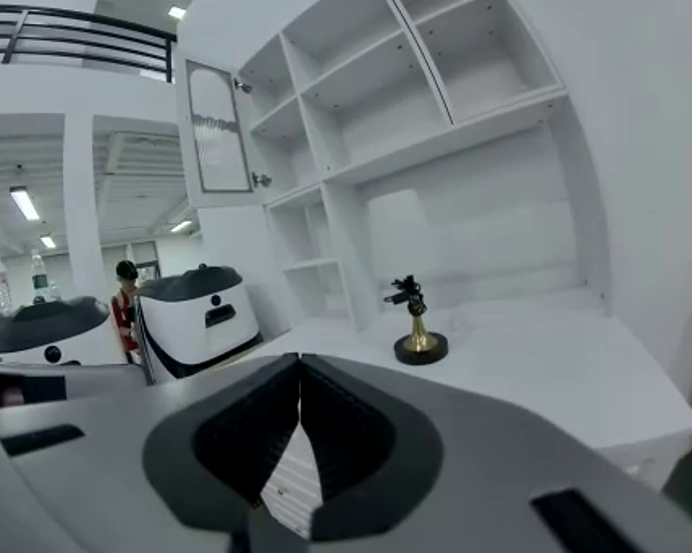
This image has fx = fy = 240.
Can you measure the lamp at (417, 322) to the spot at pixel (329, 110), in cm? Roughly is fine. about 81 cm
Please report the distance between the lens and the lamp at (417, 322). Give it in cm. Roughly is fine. about 59 cm
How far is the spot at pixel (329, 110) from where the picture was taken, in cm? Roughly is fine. about 81 cm
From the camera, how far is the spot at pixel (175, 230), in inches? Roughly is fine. about 150 in
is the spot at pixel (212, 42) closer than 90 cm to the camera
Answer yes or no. no
